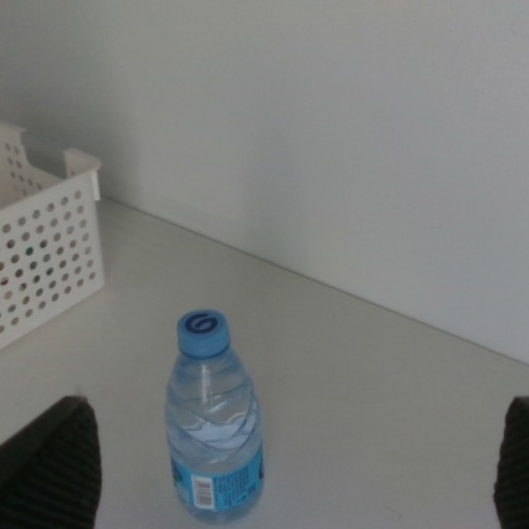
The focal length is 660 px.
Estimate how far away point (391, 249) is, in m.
0.632
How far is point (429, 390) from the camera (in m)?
0.581
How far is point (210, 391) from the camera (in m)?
0.399
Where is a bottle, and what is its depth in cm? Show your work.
Location: (213, 413)
Edge pixels: (166, 420), (259, 411)
Size in the image = sqrt((259 - 166)^2 + (420 - 411)^2) = 93 px
Actual size: about 6.0 cm
Depth = focal length * actual size / size in the image = 660 * 6.0 / 93 = 42.6 cm
